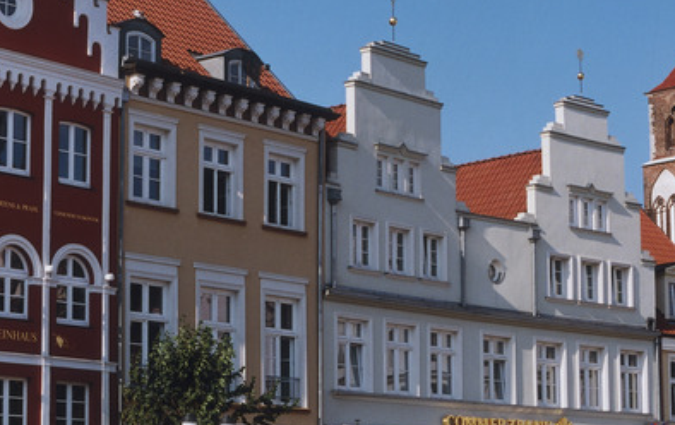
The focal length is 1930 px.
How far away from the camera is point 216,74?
142ft

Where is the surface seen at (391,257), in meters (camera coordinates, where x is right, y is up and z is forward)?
(1.31, -1.10, 46.82)

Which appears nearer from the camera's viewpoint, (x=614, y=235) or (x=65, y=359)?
(x=65, y=359)

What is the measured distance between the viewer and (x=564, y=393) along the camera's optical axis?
51.0 metres

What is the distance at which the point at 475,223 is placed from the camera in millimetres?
49145

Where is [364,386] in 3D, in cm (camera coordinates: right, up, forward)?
(63, -412, 4565)

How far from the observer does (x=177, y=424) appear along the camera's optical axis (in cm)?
3908

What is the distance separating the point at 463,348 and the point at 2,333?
14391mm

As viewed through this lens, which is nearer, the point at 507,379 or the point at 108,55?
the point at 108,55

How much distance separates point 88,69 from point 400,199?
9.89 m

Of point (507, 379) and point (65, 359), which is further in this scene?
point (507, 379)

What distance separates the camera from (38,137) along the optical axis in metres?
39.2

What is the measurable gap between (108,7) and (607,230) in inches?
664

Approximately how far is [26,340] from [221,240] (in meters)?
5.94

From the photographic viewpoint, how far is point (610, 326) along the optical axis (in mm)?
52437

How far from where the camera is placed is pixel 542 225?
50956 millimetres

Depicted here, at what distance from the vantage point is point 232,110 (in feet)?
141

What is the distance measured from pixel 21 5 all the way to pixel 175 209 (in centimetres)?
554

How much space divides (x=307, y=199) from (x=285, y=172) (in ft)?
2.68

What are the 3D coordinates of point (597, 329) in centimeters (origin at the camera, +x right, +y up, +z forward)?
(704, -318, 5199)

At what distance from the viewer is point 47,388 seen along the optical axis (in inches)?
1509
